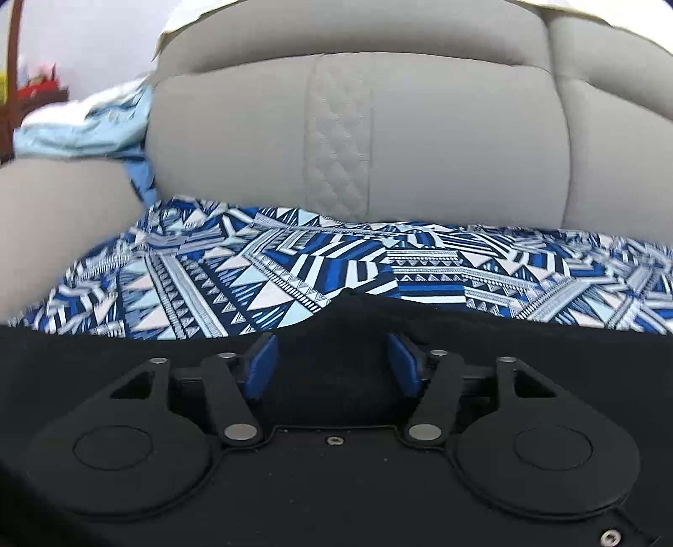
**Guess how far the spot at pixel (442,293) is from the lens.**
203 mm

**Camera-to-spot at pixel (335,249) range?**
277 mm

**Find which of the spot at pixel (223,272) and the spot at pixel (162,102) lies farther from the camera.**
The spot at pixel (162,102)

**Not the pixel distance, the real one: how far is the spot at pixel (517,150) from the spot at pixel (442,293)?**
256 mm

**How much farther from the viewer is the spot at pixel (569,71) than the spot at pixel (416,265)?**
61 mm

